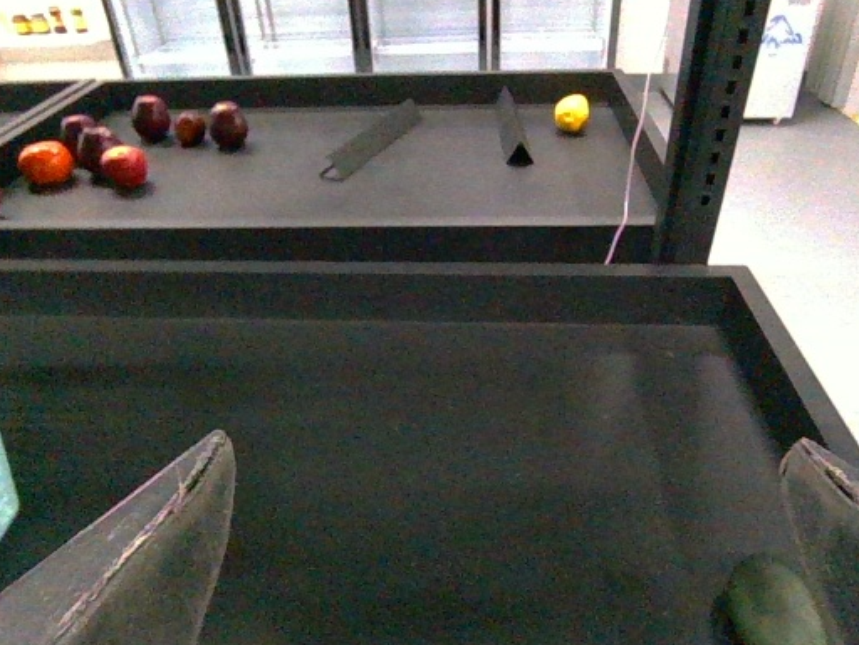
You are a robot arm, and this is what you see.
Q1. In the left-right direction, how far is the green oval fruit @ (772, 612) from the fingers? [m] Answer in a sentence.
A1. The left-right offset of the green oval fruit @ (772, 612) with respect to the end effector is 0.204m right.

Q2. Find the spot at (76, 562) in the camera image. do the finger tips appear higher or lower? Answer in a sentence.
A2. In the camera image, the finger tips appear higher than the spot at (76, 562).

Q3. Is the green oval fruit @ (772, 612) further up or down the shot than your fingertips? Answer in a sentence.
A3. In the shot, the green oval fruit @ (772, 612) appears further down.

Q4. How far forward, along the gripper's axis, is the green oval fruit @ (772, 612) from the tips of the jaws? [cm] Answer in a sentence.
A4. The remaining forward travel before the fingers are even with the green oval fruit @ (772, 612) is 20.7cm.

